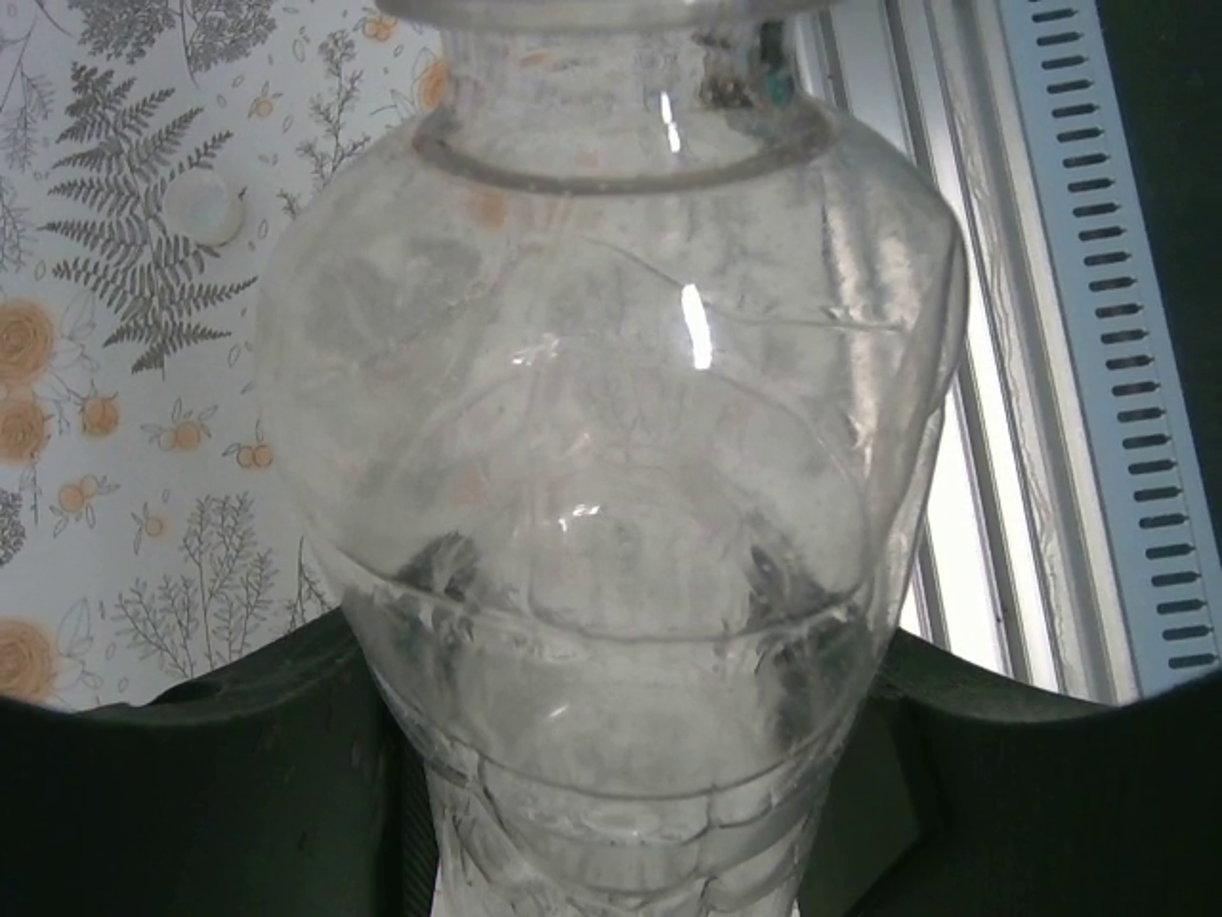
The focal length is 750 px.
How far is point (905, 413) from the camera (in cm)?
31.6
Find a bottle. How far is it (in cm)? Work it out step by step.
Location: (613, 335)
Edges: (277, 458), (932, 458)
Apparent size = 932 - 277 = 655 px
Actual size ≈ 28.7 cm
Distance = focal length × actual size / apparent size = 750 × 28.7 / 655 = 32.9 cm
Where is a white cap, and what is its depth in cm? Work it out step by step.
Location: (201, 205)
Edges: (188, 238), (218, 177)
Apparent size = √((218 - 188)² + (238 - 177)²) = 68 px
Actual size ≈ 3.2 cm
Distance = focal length × actual size / apparent size = 750 × 3.2 / 68 = 35.3 cm
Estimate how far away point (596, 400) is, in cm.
32.0
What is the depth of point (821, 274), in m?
0.324
